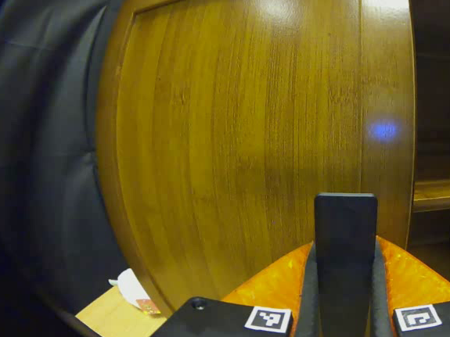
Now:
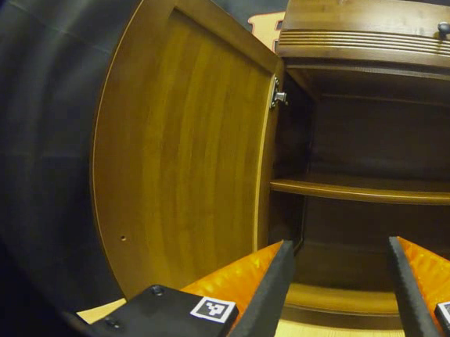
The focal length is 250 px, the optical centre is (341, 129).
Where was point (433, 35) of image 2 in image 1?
out of view
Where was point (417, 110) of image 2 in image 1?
hidden
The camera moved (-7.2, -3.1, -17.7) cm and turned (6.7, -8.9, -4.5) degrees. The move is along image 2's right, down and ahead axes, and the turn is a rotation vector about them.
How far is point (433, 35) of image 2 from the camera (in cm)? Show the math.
In image 1: out of view, so can't triangulate
Depth ≈ 37.2 cm
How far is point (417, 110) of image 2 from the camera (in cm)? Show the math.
In image 1: hidden, so can't triangulate
Depth ≈ 69.5 cm
